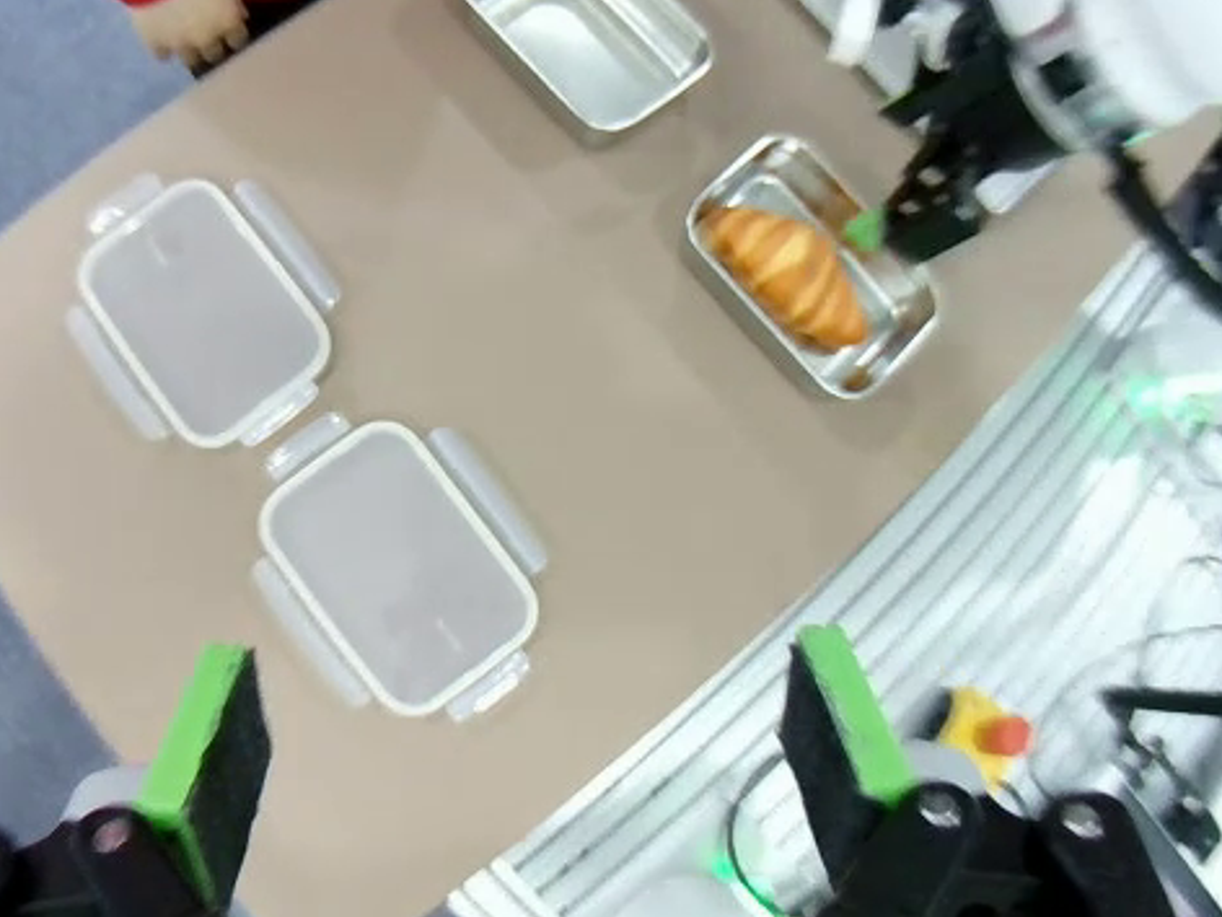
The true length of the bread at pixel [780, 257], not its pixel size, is 13.7 cm.
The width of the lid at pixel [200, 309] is 13.2 cm.
